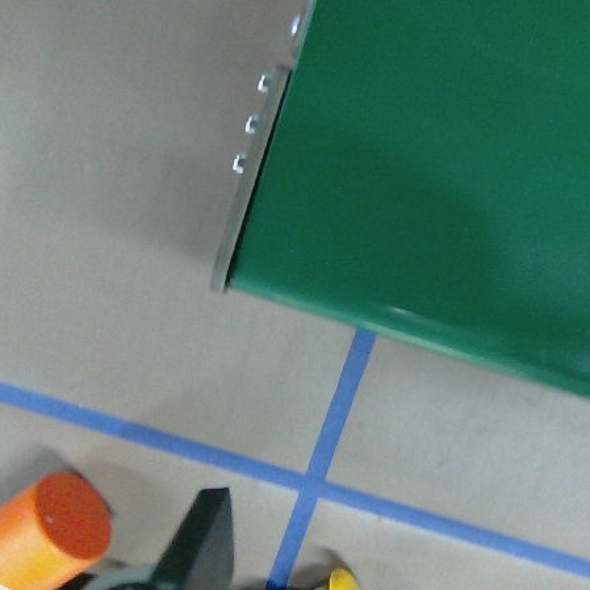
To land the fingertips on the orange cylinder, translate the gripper 0.152 meters left, 0.063 meters down and 0.094 meters forward.
